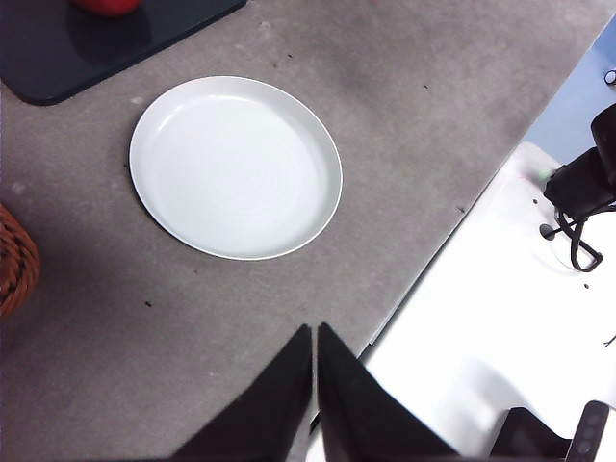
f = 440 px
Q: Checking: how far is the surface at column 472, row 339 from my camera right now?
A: About 410 millimeters from the camera.
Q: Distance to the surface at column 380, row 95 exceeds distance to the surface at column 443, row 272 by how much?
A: Roughly 68 millimeters.
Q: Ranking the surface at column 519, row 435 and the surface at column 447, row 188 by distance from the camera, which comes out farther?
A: The farther one is the surface at column 447, row 188.
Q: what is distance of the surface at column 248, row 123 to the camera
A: 426 millimeters from the camera.
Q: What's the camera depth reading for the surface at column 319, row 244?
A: I'd estimate 401 millimeters.
